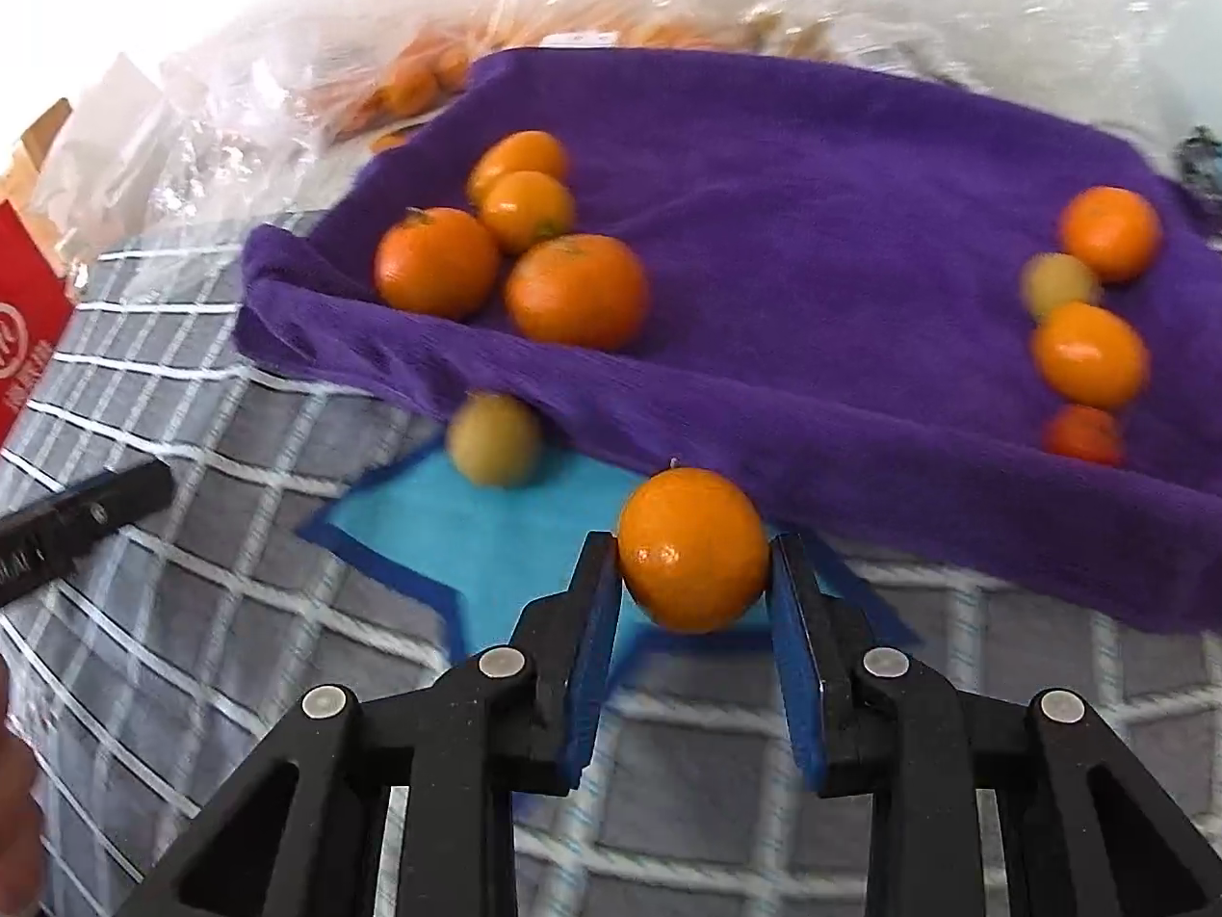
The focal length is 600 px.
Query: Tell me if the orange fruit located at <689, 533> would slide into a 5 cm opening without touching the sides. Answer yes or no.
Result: Yes
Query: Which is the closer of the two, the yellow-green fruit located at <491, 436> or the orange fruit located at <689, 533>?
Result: The orange fruit
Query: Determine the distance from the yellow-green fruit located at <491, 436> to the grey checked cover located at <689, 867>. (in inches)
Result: 4.5 in
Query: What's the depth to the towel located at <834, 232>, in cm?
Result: 20.6 cm
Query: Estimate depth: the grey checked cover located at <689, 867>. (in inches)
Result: 3.8 in
